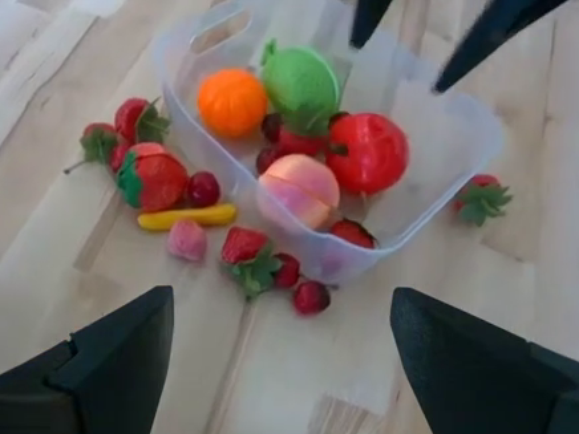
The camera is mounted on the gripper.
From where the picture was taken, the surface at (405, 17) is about 17.6 in away.
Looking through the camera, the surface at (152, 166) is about 10.6 in away.
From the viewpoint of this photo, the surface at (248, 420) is 9.8 in away.
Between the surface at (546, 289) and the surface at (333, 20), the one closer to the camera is the surface at (546, 289).
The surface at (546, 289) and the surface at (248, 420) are 9.1 in apart.
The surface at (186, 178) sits 11.6 in from the camera.
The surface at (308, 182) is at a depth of 11.0 in.
